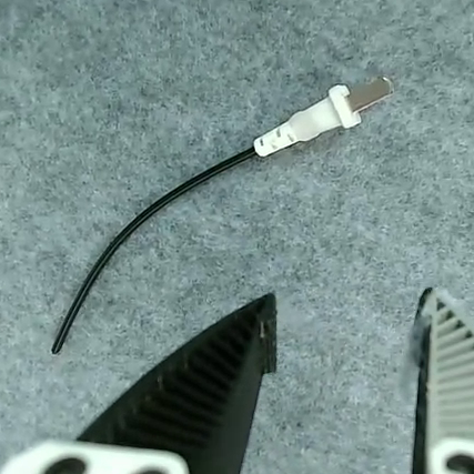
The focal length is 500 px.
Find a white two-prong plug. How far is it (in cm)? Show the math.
Pixel: (339, 110)
Opposite edges: (267, 132), (392, 89)
Apparent size = √((392 − 267)² + (132 − 89)²) = 132 px
Real size ≈ 4.6 cm
Depth = focal length × real size ÷ apparent size = 500 × 4.6 ÷ 132 = 17.4 cm
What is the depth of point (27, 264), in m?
0.210
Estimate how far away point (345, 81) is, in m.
0.181
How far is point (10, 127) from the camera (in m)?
0.200
